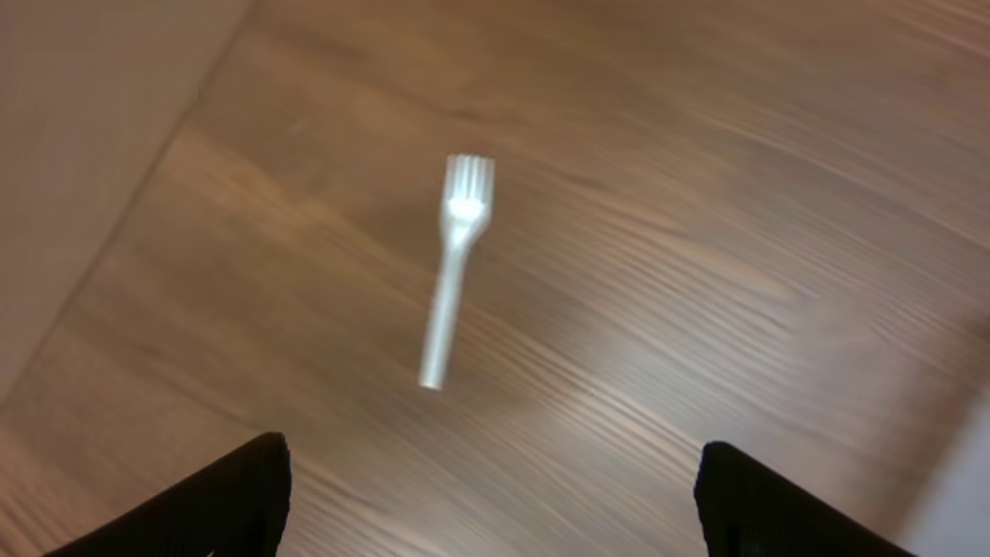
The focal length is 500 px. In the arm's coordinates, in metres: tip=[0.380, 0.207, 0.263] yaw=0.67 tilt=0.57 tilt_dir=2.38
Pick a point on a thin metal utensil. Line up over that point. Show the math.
Thin metal utensil: pixel (466, 209)
Where the gripper would land: (528, 368)
Error right in the picture ≈ -0.046 m
Error up in the picture ≈ 0.117 m
Picture right, in the arm's axes = (cos(yaw), sin(yaw)) = (cos(0.67), sin(0.67)) = (0.784, 0.621)
Picture up, in the arm's axes = (-sin(yaw), cos(yaw)) = (-0.621, 0.784)
Move = error right × picture right + error up × picture up = -0.046 × (0.784, 0.621) + 0.117 × (-0.621, 0.784) = (-0.109, 0.063) m
Target = tip + move = (0.380, 0.207) + (-0.109, 0.063) = (0.271, 0.270) m
Length of the move = √((-0.109)² + 0.063²) = 0.126 m
Lined up before moving (within 0.02 m)? 0.126 ≥ 0.02, so no
